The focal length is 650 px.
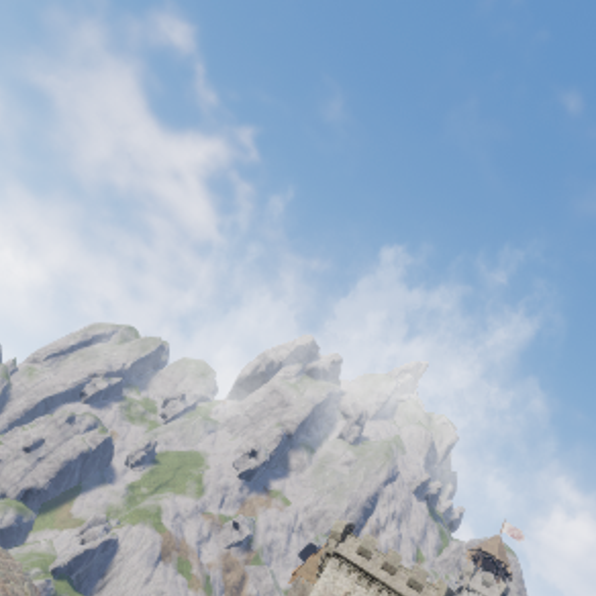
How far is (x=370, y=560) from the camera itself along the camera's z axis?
63.2m

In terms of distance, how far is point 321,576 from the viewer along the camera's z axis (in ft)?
206

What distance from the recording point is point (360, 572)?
62.7 metres

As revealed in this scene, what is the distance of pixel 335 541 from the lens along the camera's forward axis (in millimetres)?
63784

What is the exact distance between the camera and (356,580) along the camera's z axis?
206 ft

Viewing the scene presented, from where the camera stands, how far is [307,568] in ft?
247
